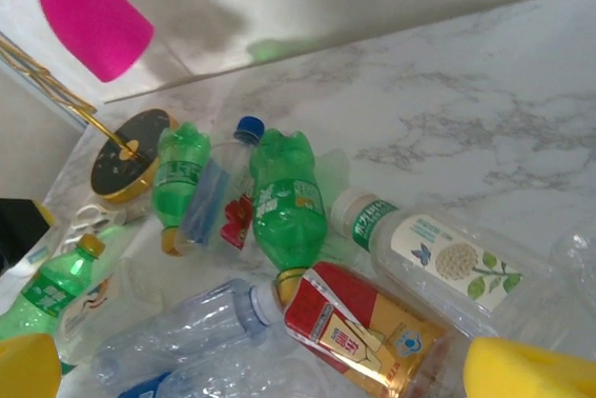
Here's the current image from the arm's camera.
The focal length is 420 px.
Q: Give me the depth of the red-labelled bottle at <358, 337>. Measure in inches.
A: 9.6 inches
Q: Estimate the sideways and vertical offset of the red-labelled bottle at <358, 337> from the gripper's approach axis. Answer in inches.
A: 2.2 inches to the right, 4.1 inches down
